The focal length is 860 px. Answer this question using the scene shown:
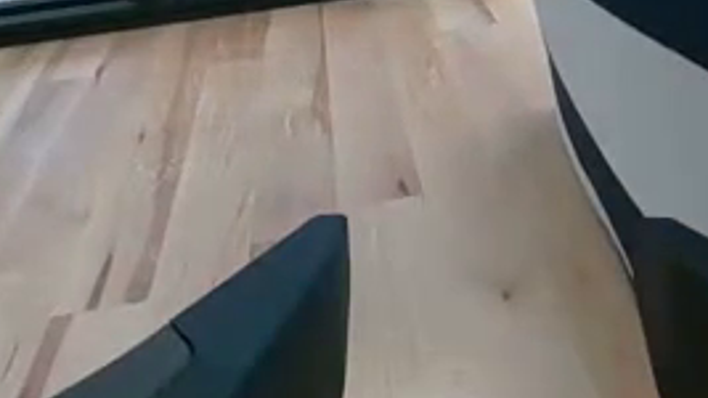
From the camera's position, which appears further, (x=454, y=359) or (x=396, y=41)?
(x=396, y=41)

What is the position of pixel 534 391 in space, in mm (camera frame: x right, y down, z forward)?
(66, 69, 317)

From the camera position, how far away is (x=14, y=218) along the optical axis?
1.577 feet

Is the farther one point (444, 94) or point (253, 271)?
point (444, 94)

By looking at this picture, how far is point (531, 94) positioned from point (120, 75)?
310mm

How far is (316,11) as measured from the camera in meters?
0.718

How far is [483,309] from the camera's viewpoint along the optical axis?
360 millimetres

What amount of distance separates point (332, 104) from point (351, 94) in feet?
0.063

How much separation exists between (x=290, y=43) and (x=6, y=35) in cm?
26.5

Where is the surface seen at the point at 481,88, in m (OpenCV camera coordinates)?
(0.082, -0.071, 0.543)

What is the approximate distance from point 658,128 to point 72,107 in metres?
0.482

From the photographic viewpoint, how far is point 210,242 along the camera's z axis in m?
0.431

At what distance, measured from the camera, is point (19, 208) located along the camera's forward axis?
1.603 ft

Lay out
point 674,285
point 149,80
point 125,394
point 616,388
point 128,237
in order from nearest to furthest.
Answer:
point 125,394 < point 674,285 < point 616,388 < point 128,237 < point 149,80

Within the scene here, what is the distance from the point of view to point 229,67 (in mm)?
634

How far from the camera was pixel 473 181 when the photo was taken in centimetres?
44.5

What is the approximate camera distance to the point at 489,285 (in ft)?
1.222

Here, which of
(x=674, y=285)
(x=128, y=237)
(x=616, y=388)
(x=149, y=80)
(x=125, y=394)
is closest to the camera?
(x=125, y=394)

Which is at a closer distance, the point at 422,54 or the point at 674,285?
the point at 674,285

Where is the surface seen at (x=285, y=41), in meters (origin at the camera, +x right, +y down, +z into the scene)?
(-0.053, -0.123, 0.663)

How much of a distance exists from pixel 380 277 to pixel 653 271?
29.1 cm

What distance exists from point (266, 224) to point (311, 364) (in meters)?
0.355

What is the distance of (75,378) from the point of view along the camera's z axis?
1.186 ft
